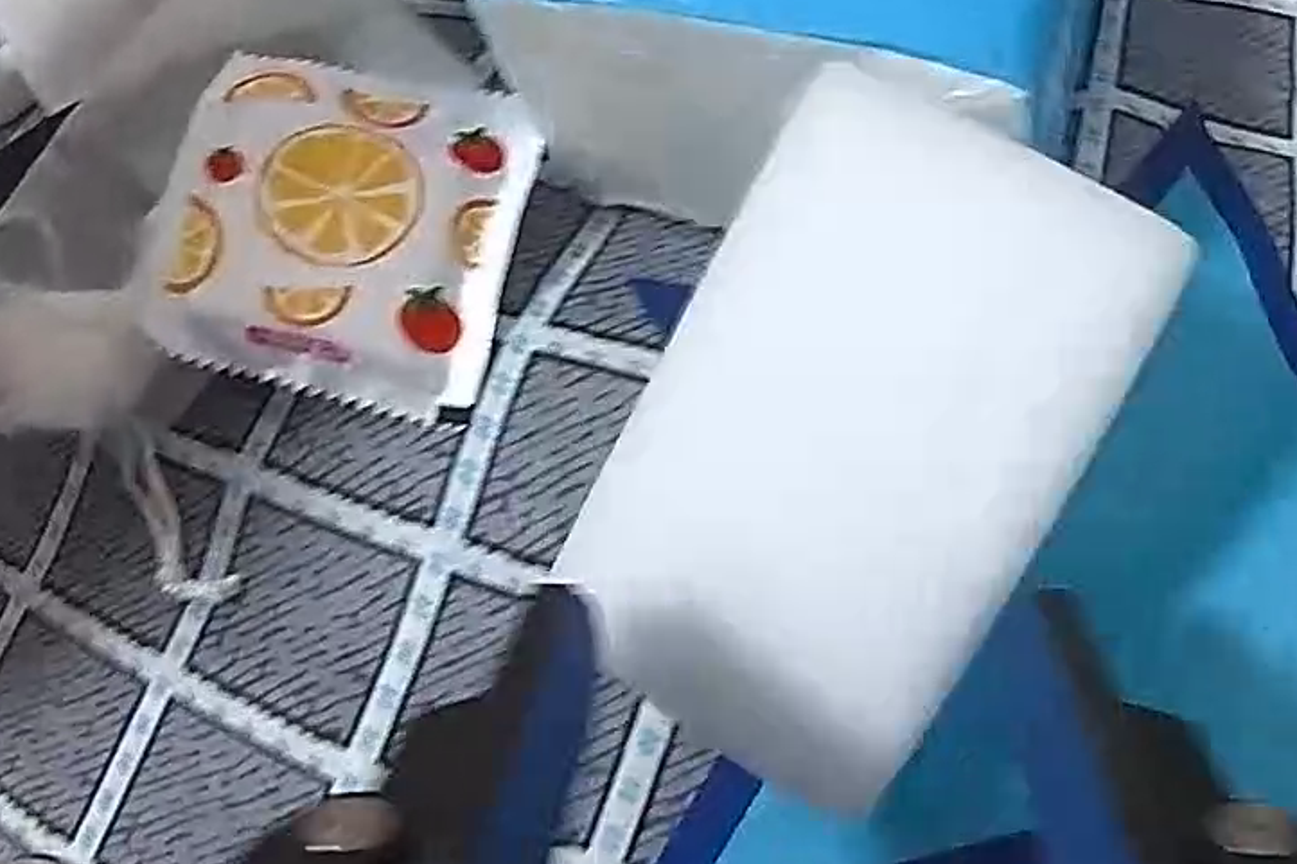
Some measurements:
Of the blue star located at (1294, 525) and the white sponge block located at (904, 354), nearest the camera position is the white sponge block.
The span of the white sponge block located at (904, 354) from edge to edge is 4.9 cm.
